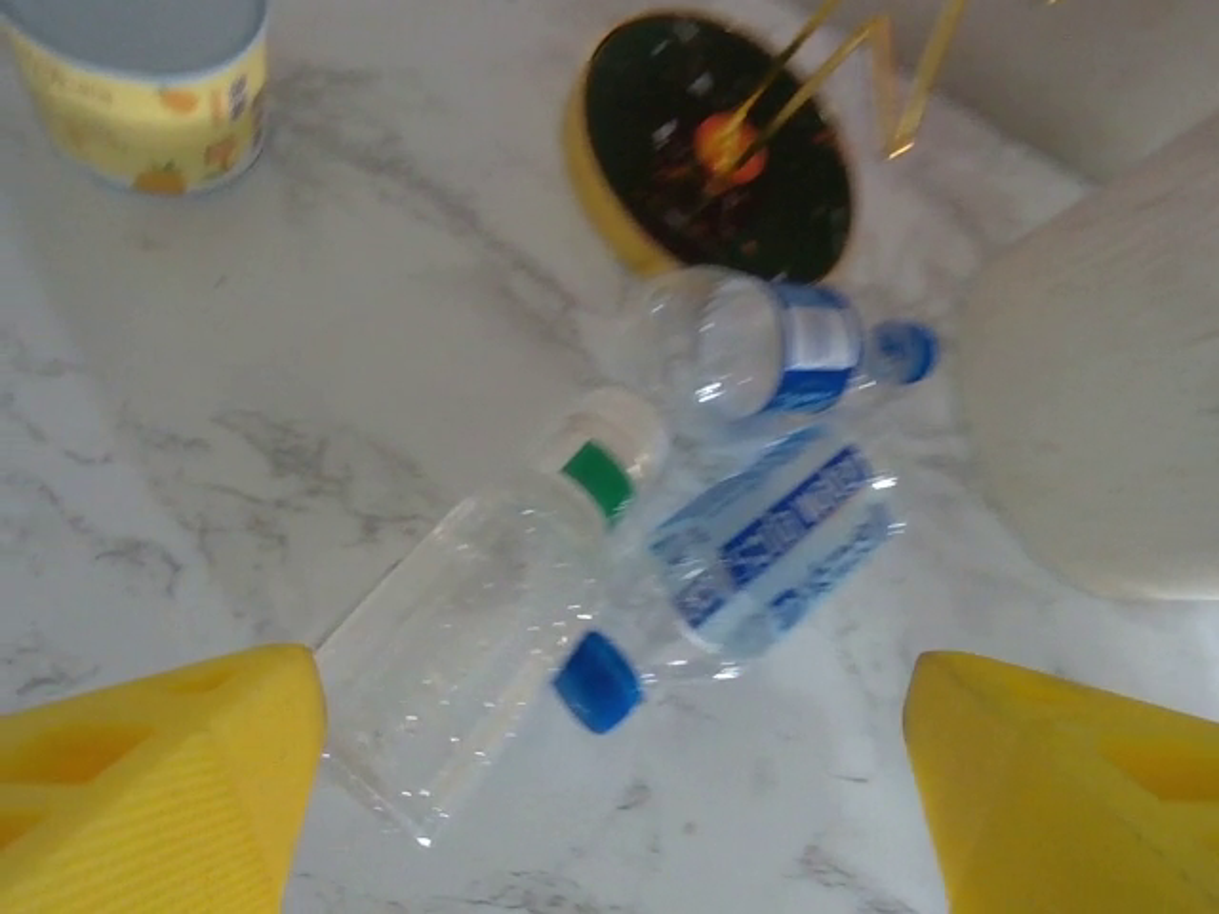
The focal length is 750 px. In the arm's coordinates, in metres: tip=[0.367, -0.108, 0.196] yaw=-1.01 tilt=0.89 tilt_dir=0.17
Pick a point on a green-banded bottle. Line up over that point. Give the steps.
Green-banded bottle: pixel (477, 648)
Where the gripper would land: (419, 677)
Error right in the picture: about 0.016 m
Error up in the picture: about 0.008 m
Picture right, in the arm's axes = (cos(yaw), sin(yaw)) = (cos(-1.01), sin(-1.01)) = (0.532, -0.847)
Picture up, in the arm's axes = (-sin(yaw), cos(yaw)) = (0.847, 0.532)
Move = error right * picture right + error up * picture up = 0.016 * (0.532, -0.847) + 0.008 * (0.847, 0.532) = (0.015, -0.009) m
Goal = tip + move = (0.367, -0.108) + (0.015, -0.009) = (0.382, -0.117) m
Length of the move = sqrt(0.015^2 + (-0.009)^2) = 0.017 m
Lined up already (within 0.02 m)? 0.017 < 0.02, so yes
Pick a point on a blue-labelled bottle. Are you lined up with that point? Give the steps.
Blue-labelled bottle: pixel (762, 562)
Where the gripper would land: (419, 677)
Error right in the picture: about 0.116 m
Error up in the picture: about 0.039 m
Picture right, in the arm's axes = (cos(yaw), sin(yaw)) = (cos(-1.01), sin(-1.01)) = (0.532, -0.847)
Picture up, in the arm's axes = (-sin(yaw), cos(yaw)) = (0.847, 0.532)
Move = error right * picture right + error up * picture up = 0.116 * (0.532, -0.847) + 0.039 * (0.847, 0.532) = (0.095, -0.078) m
Goal = tip + move = (0.367, -0.108) + (0.095, -0.078) = (0.462, -0.186) m
Length of the move = sqrt(0.095^2 + (-0.078)^2) = 0.123 m
Lined up (within 0.02 m)? 0.123 >= 0.02, so no
